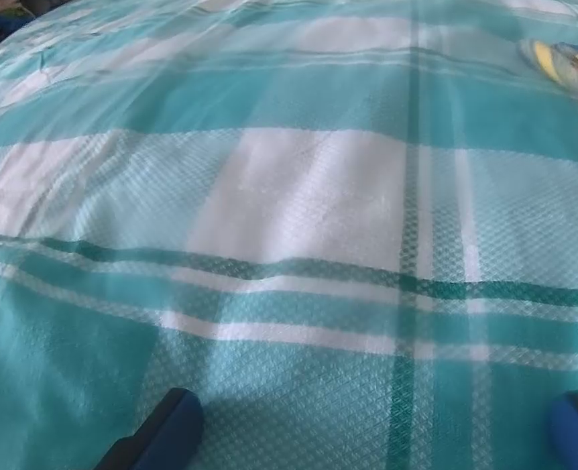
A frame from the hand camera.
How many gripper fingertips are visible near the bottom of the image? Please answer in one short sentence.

Two gripper fingertips are visible.

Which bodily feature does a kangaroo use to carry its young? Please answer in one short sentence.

A kangaroo carries its young in a pouch.

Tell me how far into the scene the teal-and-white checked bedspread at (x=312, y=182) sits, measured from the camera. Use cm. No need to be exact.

Roughly 15 cm

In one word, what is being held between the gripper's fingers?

Nothing

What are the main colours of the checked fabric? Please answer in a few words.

Teal and white

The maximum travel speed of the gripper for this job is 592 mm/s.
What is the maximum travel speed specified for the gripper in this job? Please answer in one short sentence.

The maximum travel speed of the gripper is 592 mm/s.

